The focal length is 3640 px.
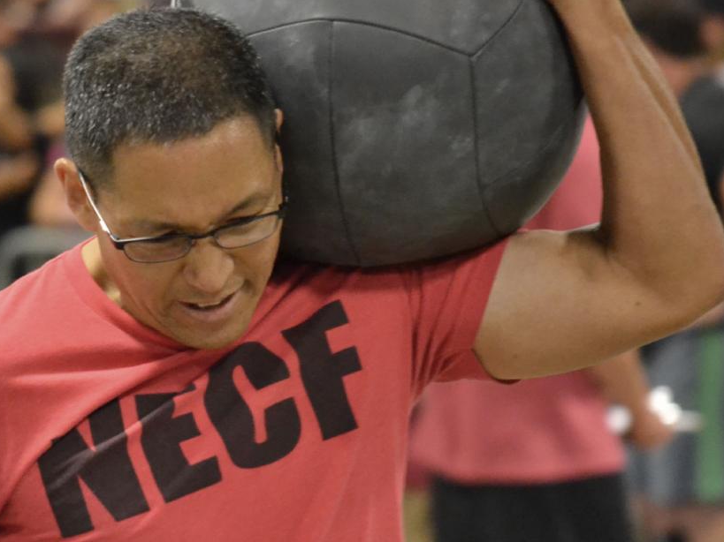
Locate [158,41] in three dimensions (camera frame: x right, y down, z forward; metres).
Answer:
(-0.21, -0.23, 3.69)

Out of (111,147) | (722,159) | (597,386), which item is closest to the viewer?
(111,147)

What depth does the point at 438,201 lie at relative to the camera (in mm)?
3812

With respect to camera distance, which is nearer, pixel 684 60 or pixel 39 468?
pixel 39 468

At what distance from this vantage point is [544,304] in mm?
4078

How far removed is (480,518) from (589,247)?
332 cm

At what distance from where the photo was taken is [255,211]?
12.3 feet

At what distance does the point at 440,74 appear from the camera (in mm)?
3728

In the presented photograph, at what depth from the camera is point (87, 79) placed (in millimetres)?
3759

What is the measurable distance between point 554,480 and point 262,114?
3.58 meters

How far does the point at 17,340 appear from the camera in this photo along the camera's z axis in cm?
388

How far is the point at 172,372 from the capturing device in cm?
397

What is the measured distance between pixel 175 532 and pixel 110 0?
1052 cm

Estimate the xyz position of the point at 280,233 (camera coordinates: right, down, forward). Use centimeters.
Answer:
(-9, -4, 392)

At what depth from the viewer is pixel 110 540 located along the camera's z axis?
3861 millimetres

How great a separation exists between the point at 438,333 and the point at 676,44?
18.1 ft

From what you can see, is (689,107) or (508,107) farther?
(689,107)

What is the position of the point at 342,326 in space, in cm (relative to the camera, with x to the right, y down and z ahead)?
(-2, 6, 406)

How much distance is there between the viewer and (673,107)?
13.3 ft

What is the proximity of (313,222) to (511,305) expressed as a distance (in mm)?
312

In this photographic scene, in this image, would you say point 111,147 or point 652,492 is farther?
point 652,492

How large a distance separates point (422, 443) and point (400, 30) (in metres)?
3.99

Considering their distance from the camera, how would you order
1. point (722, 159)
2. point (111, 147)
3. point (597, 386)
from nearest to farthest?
1. point (111, 147)
2. point (597, 386)
3. point (722, 159)
